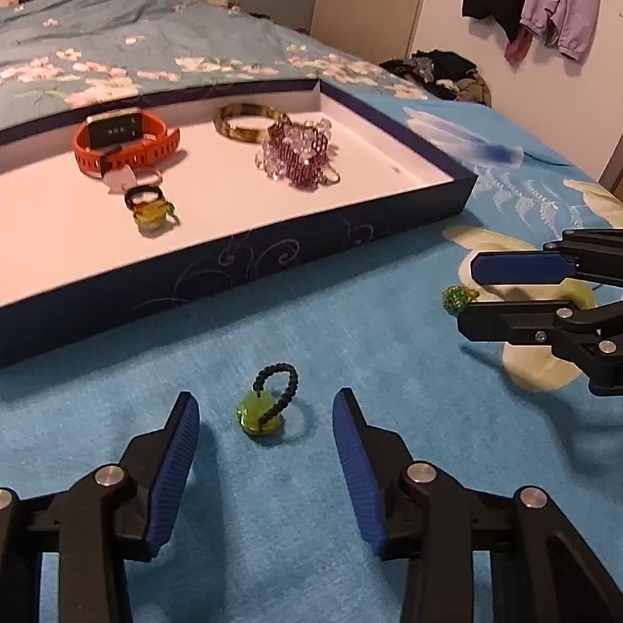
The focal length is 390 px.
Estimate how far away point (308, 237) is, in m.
0.18
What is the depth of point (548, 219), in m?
0.27
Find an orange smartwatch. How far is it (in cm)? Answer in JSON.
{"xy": [122, 137], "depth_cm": 25.1}
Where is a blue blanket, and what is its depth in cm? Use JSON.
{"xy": [266, 608], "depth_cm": 9.0}
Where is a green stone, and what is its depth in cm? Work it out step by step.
Location: (252, 406)
Edge pixels: (249, 391), (266, 434)
Size in the image = √((266 − 249)² + (434 − 391)²) = 46 px
Physical size ≈ 1.6 cm
Distance = focal length × physical size ÷ size in the image = 390 × 1.6 ÷ 46 = 13.6 cm
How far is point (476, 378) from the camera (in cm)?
15.6
